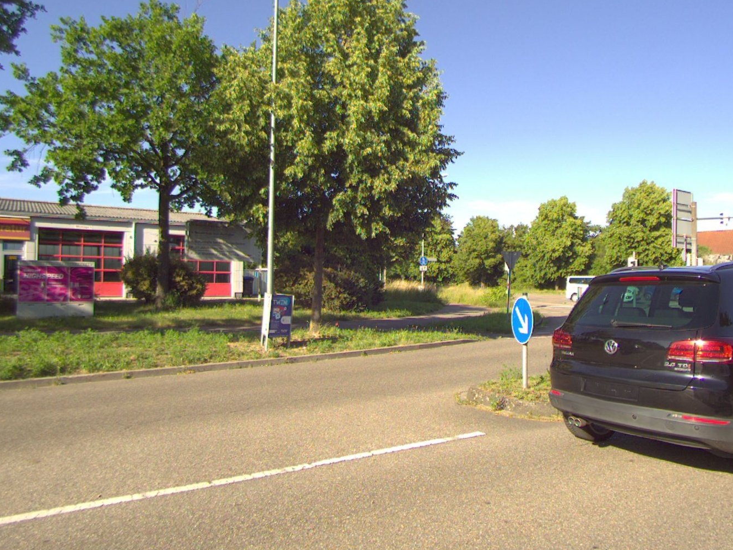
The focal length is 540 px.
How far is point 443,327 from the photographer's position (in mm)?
18350

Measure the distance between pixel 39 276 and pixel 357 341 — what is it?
10.2 meters

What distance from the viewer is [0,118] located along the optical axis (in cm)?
1702

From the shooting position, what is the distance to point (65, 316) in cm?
1595

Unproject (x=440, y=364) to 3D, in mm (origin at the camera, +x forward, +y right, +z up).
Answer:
(10193, 1404, -1605)

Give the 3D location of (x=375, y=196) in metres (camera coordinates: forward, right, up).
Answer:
(13.38, 0.22, 1.86)

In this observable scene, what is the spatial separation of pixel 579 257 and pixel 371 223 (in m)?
60.7

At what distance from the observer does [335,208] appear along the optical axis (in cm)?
1294

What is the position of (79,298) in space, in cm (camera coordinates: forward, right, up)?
(1673, -883, -71)

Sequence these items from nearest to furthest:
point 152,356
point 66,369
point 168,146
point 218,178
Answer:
point 66,369 → point 152,356 → point 218,178 → point 168,146

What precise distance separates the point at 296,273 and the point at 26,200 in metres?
18.6

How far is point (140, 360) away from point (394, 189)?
25.3ft

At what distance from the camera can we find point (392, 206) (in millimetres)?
12455

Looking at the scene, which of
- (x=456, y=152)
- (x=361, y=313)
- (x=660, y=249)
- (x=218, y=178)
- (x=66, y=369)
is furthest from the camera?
(x=660, y=249)

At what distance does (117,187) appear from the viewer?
16.5 metres

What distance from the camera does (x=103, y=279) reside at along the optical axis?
28934mm

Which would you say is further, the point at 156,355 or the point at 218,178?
the point at 218,178

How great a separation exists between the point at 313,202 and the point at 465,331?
5.93 meters

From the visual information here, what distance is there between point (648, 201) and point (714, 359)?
2496 inches

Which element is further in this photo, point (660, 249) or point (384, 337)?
point (660, 249)

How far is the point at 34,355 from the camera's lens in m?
8.89

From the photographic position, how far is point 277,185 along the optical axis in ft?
41.0

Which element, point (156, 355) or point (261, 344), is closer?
point (156, 355)
